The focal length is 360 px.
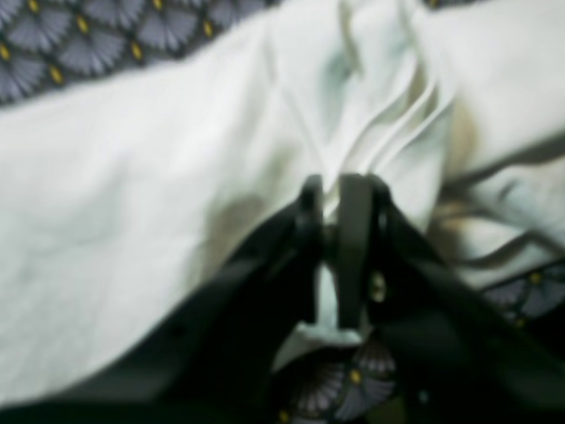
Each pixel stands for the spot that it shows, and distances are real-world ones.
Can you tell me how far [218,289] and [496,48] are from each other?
0.18m

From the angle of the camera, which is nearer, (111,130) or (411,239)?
(411,239)

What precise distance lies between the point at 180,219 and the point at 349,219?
9.4 cm

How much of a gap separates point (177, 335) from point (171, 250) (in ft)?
0.35

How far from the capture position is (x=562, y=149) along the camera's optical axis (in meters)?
0.15

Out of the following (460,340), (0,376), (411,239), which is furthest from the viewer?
(0,376)

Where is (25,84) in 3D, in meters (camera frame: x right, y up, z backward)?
(-0.117, 0.059, -0.184)

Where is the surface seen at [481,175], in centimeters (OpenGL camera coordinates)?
(9.5, 1.8, -15.8)

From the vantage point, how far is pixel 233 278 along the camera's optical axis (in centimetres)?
7.9

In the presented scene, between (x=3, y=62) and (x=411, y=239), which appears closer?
(x=411, y=239)

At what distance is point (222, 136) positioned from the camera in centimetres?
16.8

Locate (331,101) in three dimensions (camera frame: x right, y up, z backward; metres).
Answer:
(0.022, 0.048, -0.154)

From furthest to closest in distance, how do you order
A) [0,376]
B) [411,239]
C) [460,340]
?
[0,376]
[411,239]
[460,340]

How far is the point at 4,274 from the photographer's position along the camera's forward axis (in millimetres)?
170

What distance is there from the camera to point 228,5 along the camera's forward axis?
0.630 feet

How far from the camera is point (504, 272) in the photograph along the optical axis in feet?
0.56

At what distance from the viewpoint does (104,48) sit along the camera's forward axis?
0.19 meters

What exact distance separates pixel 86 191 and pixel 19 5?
0.322 feet

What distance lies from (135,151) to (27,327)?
0.286ft

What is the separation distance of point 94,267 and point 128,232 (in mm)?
21

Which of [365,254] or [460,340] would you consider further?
[365,254]

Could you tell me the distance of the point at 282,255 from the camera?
8.9cm

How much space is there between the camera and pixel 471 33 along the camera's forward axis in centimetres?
17.3
